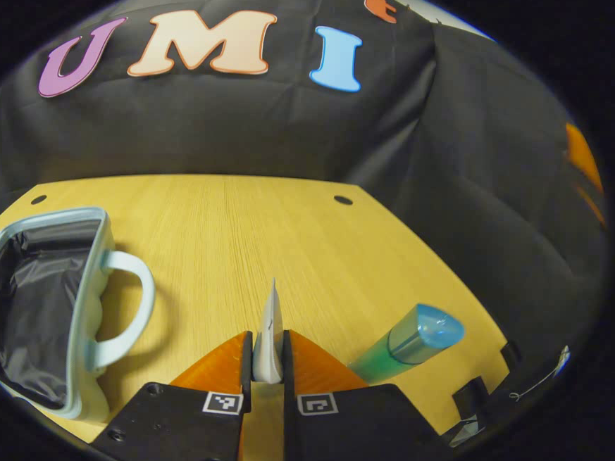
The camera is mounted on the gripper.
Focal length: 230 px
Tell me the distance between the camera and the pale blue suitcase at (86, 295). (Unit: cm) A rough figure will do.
Roughly 11 centimeters
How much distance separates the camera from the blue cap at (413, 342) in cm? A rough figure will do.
Roughly 11 centimeters
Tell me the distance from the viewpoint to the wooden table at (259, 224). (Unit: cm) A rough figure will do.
Roughly 40 centimeters
